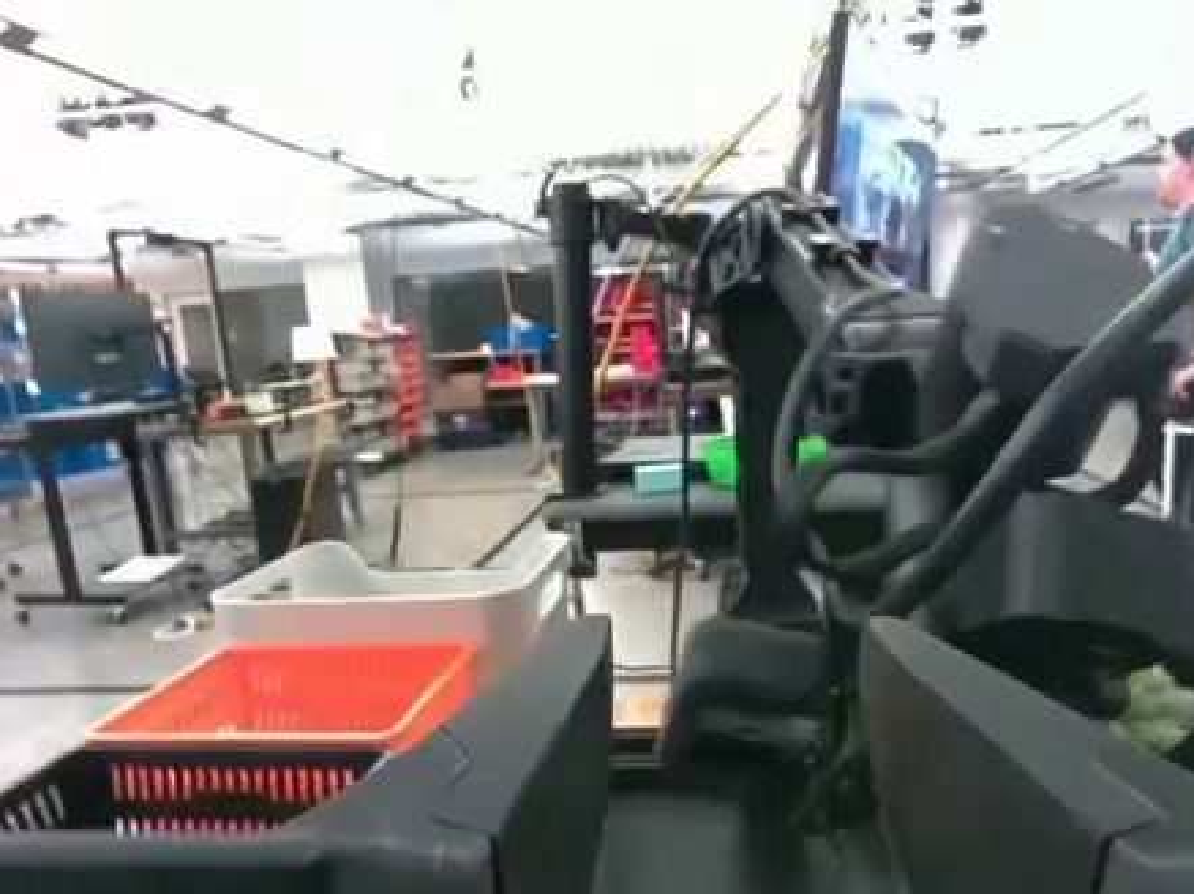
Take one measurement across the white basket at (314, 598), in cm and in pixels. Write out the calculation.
Real span ≈ 19.7 cm
Edge pixels: (217, 615), (566, 603)
Apparent span = sqrt((566 - 217)^2 + (615 - 603)^2) = 349 px
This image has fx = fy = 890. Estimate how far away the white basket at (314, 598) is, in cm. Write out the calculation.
Distance = focal length * real span / apparent span = 890 * 19.7 / 349 = 50.2 cm
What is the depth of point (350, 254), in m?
4.878
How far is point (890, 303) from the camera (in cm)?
38.3
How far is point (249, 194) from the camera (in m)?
4.745
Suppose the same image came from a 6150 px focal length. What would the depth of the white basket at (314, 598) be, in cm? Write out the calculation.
Distance = focal length * real span / apparent span = 6150 * 19.7 / 349 = 347.1 cm
